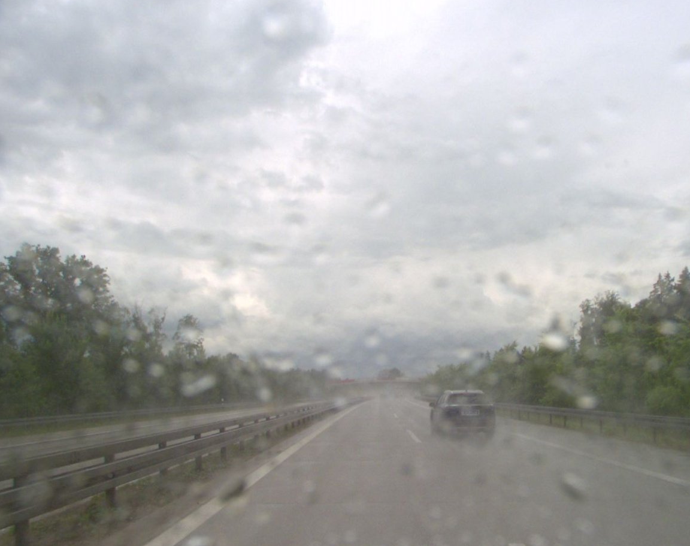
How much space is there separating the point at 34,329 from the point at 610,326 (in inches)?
1257

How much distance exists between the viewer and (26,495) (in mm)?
5144

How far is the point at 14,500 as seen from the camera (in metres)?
5.05

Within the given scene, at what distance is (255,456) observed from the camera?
548 inches

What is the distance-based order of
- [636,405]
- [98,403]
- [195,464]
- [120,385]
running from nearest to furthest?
[195,464]
[636,405]
[98,403]
[120,385]

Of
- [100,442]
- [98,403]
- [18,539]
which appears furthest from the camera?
[98,403]

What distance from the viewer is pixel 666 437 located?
16.5m

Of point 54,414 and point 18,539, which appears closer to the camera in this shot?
point 18,539

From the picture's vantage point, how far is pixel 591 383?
95.7 feet

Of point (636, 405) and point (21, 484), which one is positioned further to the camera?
point (636, 405)

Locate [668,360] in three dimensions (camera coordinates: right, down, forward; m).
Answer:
(12.60, 3.40, 21.96)

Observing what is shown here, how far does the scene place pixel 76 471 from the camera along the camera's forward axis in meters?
7.29

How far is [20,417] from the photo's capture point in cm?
3034

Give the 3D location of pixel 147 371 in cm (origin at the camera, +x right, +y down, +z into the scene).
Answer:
(-1687, 851, 4975)

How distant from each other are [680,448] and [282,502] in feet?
37.3

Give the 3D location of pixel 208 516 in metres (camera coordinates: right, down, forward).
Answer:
(-1.73, 3.03, 6.93)

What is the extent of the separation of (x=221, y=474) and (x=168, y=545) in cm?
561

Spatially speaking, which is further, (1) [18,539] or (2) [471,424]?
(2) [471,424]

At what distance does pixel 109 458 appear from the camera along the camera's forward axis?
7.10m

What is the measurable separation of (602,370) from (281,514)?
2353 cm

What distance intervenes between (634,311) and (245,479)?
2155 centimetres

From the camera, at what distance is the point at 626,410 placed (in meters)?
26.1

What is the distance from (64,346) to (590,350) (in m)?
30.7
